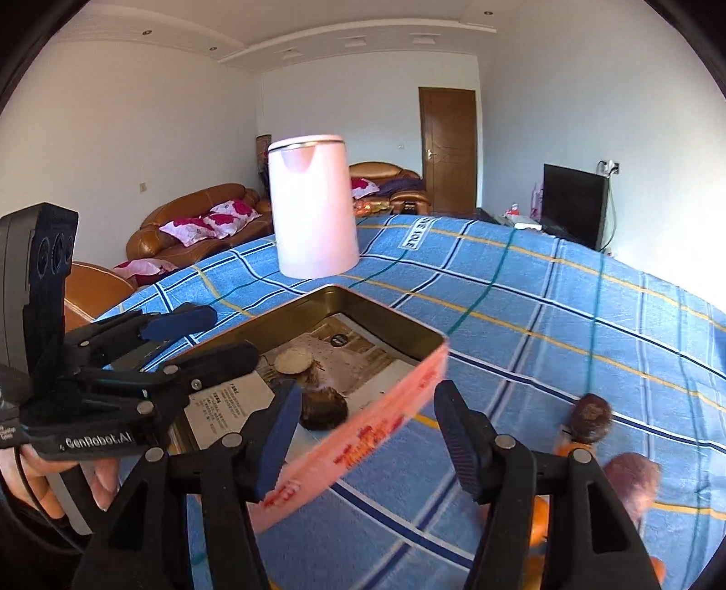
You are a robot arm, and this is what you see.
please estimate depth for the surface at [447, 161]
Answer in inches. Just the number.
151.9

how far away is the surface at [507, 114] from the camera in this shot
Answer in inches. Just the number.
97.5

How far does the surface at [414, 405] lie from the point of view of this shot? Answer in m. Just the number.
0.186

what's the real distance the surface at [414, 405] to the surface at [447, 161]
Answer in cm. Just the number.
445.0

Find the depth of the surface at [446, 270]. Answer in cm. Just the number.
40.1

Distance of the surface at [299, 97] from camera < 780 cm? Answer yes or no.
yes

